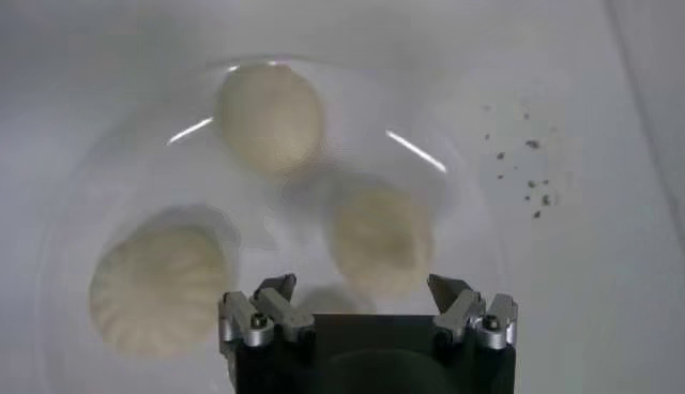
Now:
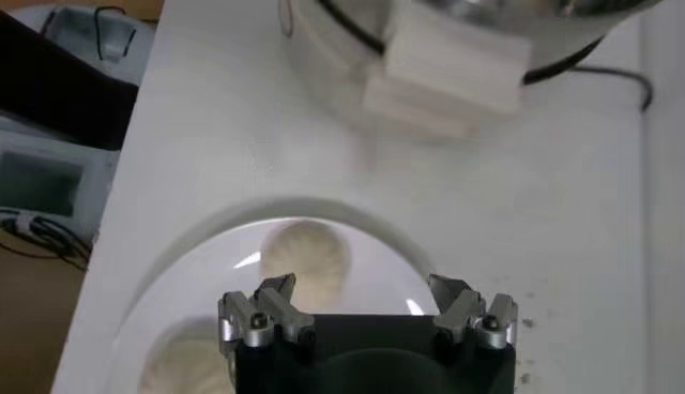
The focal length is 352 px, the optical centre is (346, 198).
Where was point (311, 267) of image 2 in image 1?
[285, 115]
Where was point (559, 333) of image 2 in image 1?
[584, 143]
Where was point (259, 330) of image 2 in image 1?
on the gripper
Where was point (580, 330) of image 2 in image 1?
[606, 135]
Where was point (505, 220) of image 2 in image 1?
[495, 33]
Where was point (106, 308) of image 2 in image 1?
[29, 223]
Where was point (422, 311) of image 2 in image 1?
[430, 142]
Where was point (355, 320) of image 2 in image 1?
on the gripper
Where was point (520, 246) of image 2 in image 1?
[519, 59]
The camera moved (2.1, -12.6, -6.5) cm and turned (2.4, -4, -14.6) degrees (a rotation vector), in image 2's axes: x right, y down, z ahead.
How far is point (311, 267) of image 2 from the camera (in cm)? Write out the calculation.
In image 1: (285, 115)
Lens distortion: small
Without the rotation = (285, 115) rotated by (-2.4, 4, 14.6) degrees = (331, 121)
Parallax in y = 121 − 267 = -146 px
Pixels from centre = 121 − 198 = -77 px
Depth = (focal length × move down − pixels from centre × move ahead) / parallax = (352 × (-12.6) − (-77) × (-6.5)) / (-146) = (-4435.2 − 500.5) / (-146) = -4935.7 / (-146) = 33.8 cm
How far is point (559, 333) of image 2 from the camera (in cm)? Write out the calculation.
In image 1: (584, 143)
Lens distortion: small
Without the rotation = (584, 143) rotated by (-2.4, 4, 14.6) degrees = (626, 223)
Parallax in y = 223 − 333 = -110 px
Pixels from centre = 223 − 198 = 25 px
Depth = (focal length × move down − pixels from centre × move ahead) / parallax = (352 × (-12.6) − 25 × (-6.5)) / (-110) = (-4435.2 − (-162.5)) / (-110) = -4272.7 / (-110) = 38.8 cm
